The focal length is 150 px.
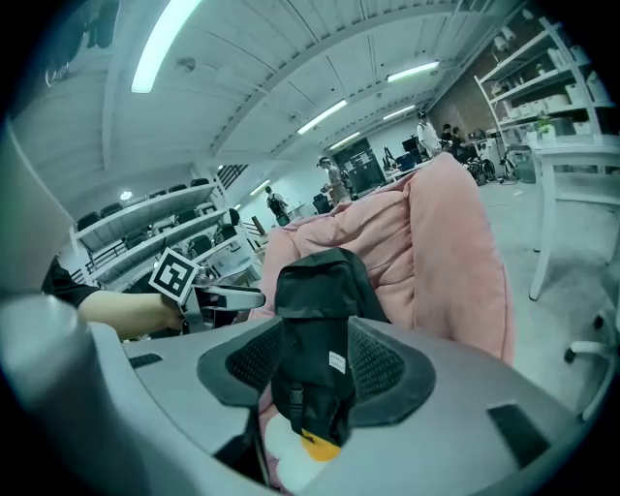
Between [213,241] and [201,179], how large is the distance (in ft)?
3.39

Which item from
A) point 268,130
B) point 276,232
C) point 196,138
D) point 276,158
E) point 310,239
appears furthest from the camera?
point 276,158

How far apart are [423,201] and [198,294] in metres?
0.45

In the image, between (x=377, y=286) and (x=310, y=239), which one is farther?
(x=310, y=239)

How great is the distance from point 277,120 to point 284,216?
2209 mm

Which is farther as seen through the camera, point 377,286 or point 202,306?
point 377,286

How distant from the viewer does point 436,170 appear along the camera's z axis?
0.694 ft

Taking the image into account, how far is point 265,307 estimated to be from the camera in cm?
48.1

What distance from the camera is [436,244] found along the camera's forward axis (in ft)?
0.69

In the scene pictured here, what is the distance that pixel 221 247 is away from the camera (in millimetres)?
1800

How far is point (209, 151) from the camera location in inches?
91.17

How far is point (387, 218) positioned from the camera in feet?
1.01

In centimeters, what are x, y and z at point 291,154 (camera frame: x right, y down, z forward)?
(-73.0, -328.7, 470.9)

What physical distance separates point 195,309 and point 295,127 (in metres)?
4.50

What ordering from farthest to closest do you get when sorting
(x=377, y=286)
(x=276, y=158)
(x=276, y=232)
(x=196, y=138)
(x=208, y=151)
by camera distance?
(x=276, y=158) → (x=208, y=151) → (x=196, y=138) → (x=276, y=232) → (x=377, y=286)

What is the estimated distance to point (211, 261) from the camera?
2.06m

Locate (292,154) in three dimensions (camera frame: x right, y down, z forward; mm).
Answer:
(-706, -3336, 4782)

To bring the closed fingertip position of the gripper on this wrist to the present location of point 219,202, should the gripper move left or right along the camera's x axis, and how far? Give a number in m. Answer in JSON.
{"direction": "left", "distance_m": 1.481}

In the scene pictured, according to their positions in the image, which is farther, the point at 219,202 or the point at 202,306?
the point at 219,202

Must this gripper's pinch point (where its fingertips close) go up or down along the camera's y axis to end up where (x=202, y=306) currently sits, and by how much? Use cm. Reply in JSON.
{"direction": "down", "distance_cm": 4.8}

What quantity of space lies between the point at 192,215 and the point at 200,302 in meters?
2.12

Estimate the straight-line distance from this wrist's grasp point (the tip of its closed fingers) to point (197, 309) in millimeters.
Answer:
196

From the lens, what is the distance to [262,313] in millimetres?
473

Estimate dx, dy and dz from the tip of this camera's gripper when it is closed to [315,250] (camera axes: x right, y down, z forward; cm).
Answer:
(1.9, -4.0, 34.3)

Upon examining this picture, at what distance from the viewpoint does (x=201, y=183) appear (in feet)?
6.05

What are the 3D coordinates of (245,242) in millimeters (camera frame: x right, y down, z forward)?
(-1053, -57, 2217)

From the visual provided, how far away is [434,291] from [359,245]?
0.632 ft
